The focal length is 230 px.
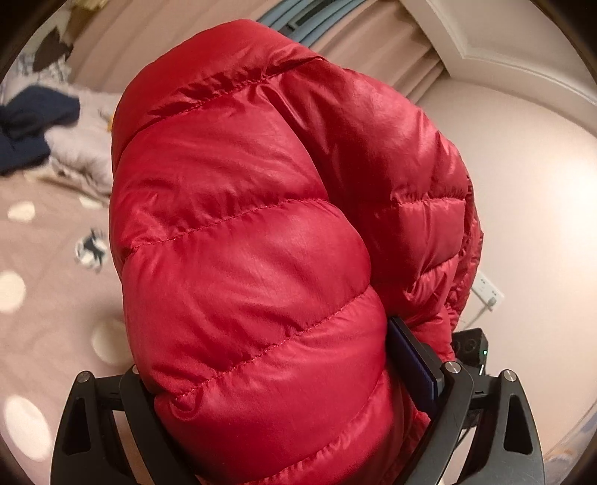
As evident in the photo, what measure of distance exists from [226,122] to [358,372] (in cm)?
9.7

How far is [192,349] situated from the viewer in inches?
2.07

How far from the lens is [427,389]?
0.069 m

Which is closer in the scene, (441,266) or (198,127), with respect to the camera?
(198,127)

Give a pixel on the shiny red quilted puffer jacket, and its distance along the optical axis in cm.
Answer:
[261,261], 6.1 cm

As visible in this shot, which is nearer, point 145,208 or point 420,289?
point 145,208

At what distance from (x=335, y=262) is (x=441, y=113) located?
183.3 cm

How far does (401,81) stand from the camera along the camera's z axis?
4.095ft

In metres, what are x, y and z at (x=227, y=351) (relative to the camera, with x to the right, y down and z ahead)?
(-0.018, 0.024, 0.055)

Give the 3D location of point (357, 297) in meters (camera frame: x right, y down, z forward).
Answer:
(0.021, 0.014, 0.079)

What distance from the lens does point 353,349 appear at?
0.071 metres

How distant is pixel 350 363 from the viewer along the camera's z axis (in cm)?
6.8

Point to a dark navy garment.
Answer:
(34, 127)

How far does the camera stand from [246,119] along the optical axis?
0.068m

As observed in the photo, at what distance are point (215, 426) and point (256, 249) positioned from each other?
0.051 metres

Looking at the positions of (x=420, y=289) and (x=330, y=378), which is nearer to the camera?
(x=330, y=378)

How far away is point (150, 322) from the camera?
54mm

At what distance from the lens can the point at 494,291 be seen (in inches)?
29.78

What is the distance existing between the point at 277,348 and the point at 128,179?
0.077 m
